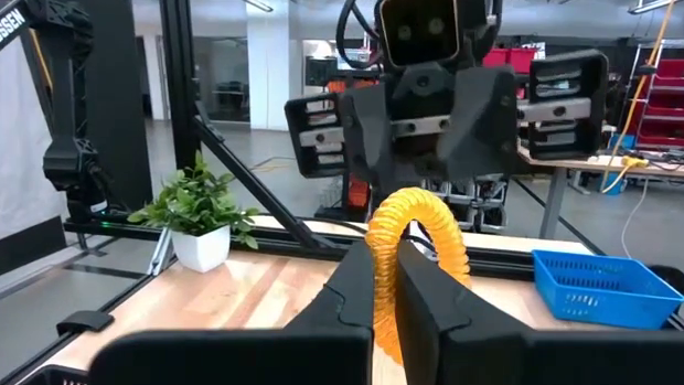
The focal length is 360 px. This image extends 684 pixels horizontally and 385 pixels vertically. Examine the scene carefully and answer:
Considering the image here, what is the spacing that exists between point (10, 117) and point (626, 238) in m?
4.20

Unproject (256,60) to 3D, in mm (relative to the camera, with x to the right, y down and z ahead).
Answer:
(-1177, -1825, 4928)

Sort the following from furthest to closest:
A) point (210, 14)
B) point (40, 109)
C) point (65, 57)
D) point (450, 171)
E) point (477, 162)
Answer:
point (210, 14)
point (40, 109)
point (65, 57)
point (477, 162)
point (450, 171)

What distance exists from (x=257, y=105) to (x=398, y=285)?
5.27 m

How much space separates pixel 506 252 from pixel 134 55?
9.653 ft

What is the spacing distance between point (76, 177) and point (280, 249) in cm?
40.9

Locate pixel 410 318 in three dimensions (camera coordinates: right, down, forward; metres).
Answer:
(0.015, 0.027, 0.075)

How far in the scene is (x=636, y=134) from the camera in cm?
337.9

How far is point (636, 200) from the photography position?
3.67 metres

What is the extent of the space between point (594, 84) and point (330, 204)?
2.70 m

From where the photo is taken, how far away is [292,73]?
4.94 meters

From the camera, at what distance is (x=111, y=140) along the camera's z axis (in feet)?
8.07

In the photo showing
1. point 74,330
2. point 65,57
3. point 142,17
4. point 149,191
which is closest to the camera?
point 74,330

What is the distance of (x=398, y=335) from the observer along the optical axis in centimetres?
8.7

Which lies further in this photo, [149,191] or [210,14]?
[210,14]

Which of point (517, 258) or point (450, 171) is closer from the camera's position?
point (450, 171)

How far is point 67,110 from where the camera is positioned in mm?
647

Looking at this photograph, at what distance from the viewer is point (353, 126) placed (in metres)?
0.21

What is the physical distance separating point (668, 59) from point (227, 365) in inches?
195.00

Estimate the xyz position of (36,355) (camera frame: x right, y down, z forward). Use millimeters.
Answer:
(-335, 180, 390)

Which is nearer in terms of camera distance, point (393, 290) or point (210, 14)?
point (393, 290)

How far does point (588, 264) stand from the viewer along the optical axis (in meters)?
0.54

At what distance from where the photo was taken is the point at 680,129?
341.4cm
